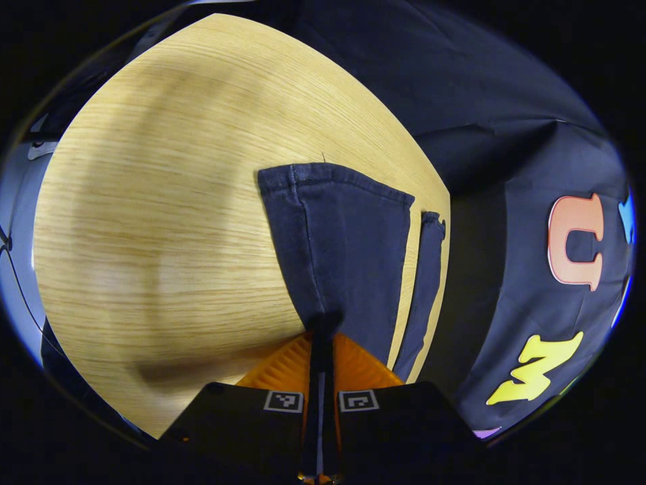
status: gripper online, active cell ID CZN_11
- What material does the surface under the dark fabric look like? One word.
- Wood
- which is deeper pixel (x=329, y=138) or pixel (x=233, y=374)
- Pixel (x=329, y=138)
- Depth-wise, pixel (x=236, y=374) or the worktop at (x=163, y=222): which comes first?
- The worktop at (x=163, y=222)
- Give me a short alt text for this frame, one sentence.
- A gripper reaches over dark denim trousers on a light wooden tabletop, with colourful letters on black cloth to the right.
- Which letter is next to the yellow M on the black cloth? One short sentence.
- A red letter U is next to the yellow M.
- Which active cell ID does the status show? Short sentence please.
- The active cell ID is CZN_11.
